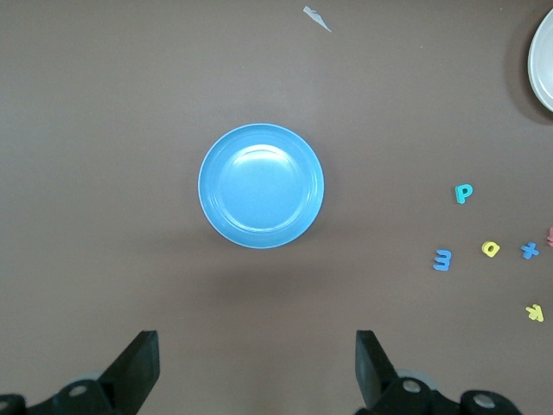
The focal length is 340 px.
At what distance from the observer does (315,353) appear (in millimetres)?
598

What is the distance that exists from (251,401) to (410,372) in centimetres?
29.9

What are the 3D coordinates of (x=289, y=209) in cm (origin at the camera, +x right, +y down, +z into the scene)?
(1.8, -0.3, 55.1)

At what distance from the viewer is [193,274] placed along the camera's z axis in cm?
56.5

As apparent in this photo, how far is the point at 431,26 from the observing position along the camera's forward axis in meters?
0.524

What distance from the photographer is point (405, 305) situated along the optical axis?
0.594 meters

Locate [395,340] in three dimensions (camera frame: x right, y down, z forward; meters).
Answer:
(0.210, 0.233, 0.603)

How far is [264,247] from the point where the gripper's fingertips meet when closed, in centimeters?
37.5

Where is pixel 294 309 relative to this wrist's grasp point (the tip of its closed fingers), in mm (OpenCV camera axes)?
(36, 108, 419)

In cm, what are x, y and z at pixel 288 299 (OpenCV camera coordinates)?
(1.6, 15.3, 58.0)

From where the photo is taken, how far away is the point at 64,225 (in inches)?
21.32

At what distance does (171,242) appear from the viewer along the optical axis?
1.820 ft

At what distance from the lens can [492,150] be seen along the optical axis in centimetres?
56.0

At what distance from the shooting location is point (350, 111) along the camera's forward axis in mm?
538

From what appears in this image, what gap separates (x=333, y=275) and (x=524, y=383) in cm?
43.3

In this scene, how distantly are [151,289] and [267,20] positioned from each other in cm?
47.2

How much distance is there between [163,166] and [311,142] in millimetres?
241

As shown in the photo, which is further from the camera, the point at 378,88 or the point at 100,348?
the point at 100,348

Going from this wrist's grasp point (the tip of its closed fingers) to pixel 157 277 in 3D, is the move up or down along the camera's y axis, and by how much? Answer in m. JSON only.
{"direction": "down", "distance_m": 0.049}

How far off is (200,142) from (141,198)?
0.434ft

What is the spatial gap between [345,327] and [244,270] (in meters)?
0.206

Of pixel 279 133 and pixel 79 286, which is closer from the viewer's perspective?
pixel 279 133

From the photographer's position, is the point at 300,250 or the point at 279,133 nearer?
the point at 279,133

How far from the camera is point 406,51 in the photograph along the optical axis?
52.8 cm

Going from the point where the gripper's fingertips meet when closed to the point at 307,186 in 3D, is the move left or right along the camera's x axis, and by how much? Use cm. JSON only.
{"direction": "right", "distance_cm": 5.6}
